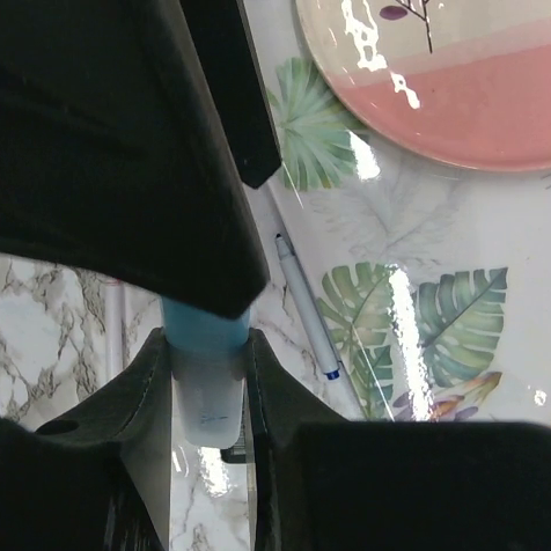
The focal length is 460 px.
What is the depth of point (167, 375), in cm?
11.9
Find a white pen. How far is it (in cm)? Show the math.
Location: (288, 261)
Edge pixels: (278, 235), (334, 378)
Span in the image = √((334 − 278)² + (378 − 235)²) = 154 px
Actual span ≈ 8.4 cm
Distance from the camera = focal length × actual span ÷ span in the image = 460 × 8.4 ÷ 154 = 25.1 cm
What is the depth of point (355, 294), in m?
0.245
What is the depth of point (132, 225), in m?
0.069
